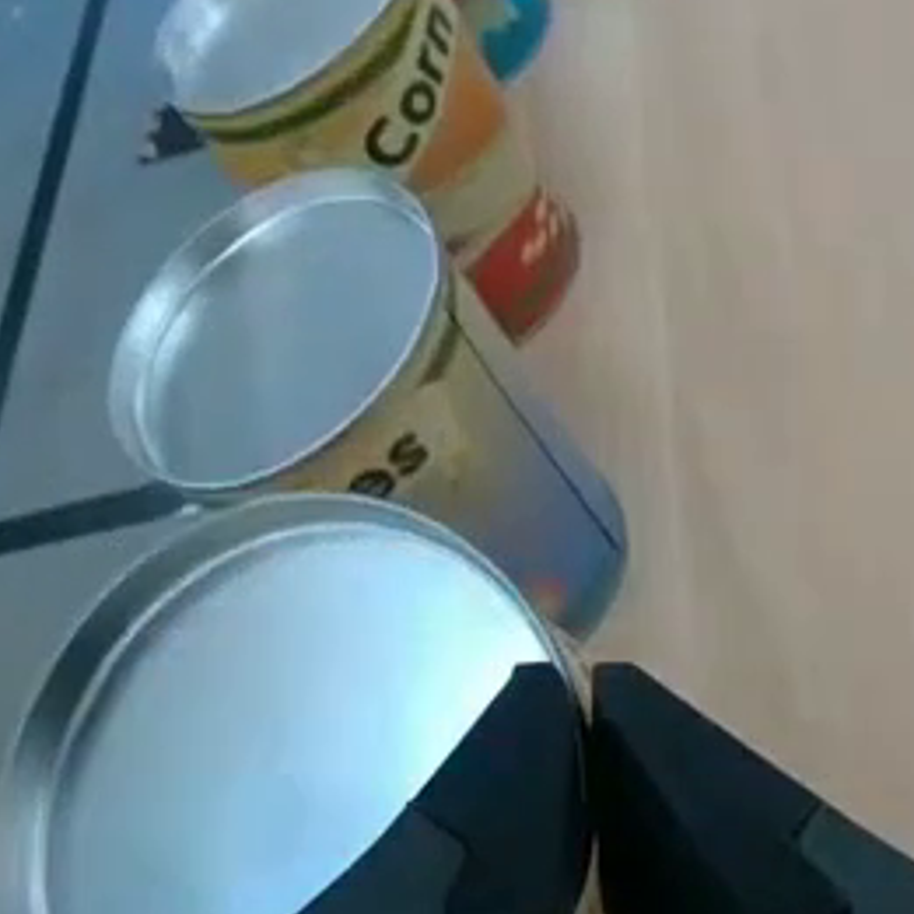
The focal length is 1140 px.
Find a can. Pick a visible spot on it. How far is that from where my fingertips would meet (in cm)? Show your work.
Where the fingertips would meet: pixel (578, 719), depth ~ 11.0 cm
Can: pixel (316, 372), depth ~ 18.7 cm
Forward = object depth - fingertip depth = 18.7 - 11.0 = 7.7 cm
Right of the fingertips ~ -3.6 cm
Down from the fingertips ~ -4.3 cm
Distance = sqrt(forward**2 + right**2 + down**2) = sqrt(7.7**2 + (-3.6)**2 + (-4.3)**2) = 9.5 cm
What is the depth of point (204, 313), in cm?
20.8
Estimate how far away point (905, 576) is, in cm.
22.0
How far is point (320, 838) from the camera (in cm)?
11.7
